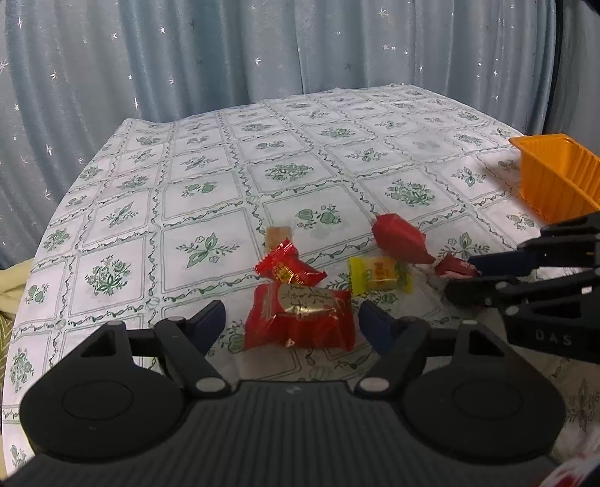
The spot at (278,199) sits 0.277 metres from the camera.
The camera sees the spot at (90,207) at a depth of 0.304 metres.
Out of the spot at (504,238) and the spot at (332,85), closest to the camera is the spot at (504,238).
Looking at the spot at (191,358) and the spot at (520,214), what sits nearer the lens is the spot at (191,358).
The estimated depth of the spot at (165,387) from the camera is 0.055 metres.
